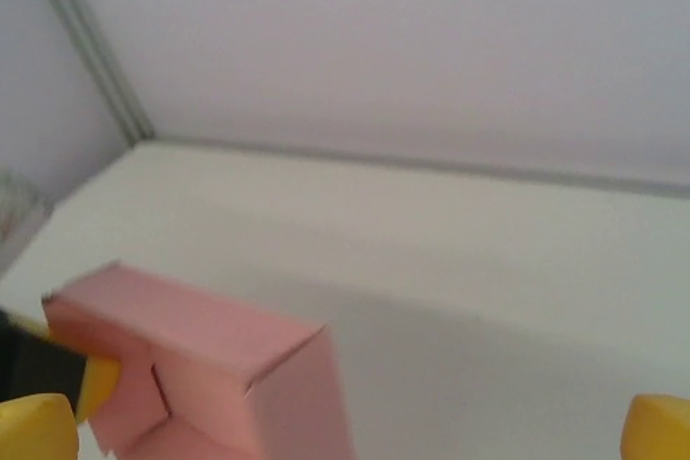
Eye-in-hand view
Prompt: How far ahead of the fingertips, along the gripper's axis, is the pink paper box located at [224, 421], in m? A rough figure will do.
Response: approx. 0.14 m

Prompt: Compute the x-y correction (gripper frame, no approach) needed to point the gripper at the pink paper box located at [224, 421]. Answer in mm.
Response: left: 68 mm, down: 154 mm

